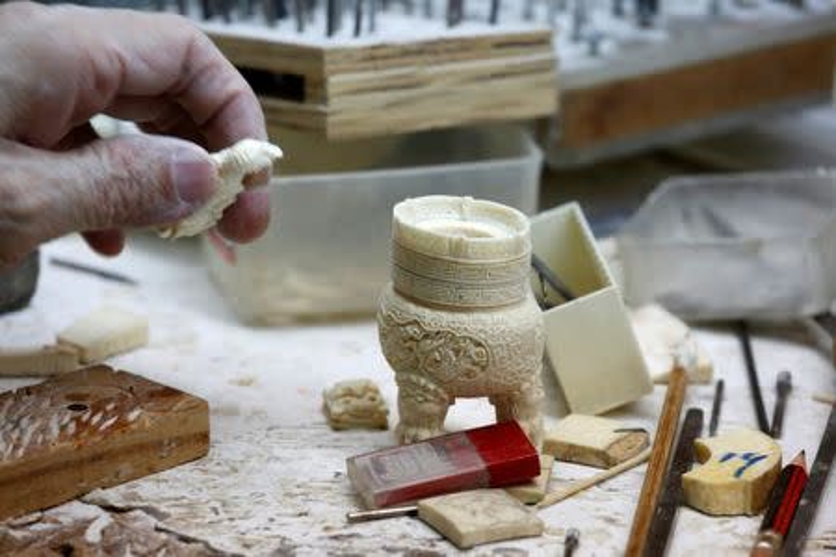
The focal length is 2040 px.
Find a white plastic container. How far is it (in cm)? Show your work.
Location: (357, 216)
Edge pixels: (220, 286), (524, 134)
Apparent span = √((524 - 220)² + (286 - 134)²) = 340 px
Real span ≈ 13.5 cm
Distance from the camera = focal length · real span / apparent span = 2040 · 13.5 / 340 = 81.0 cm
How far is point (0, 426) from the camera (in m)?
0.67
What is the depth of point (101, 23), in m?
0.67
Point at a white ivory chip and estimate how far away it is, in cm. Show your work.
Location: (227, 184)
Edge pixels: (177, 236), (266, 142)
Apparent span = √((266 - 177)² + (236 - 142)²) = 129 px
Real span ≈ 4.3 cm
Distance from the camera = focal length · real span / apparent span = 2040 · 4.3 / 129 = 68.0 cm
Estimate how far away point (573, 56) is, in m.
0.91
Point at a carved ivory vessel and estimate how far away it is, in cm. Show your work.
Location: (461, 314)
Edge pixels: (443, 431), (452, 197)
Apparent span = √((452 - 443)² + (431 - 197)²) = 234 px
Real span ≈ 7.6 cm
Distance from the camera = focal length · real span / apparent span = 2040 · 7.6 / 234 = 66.3 cm
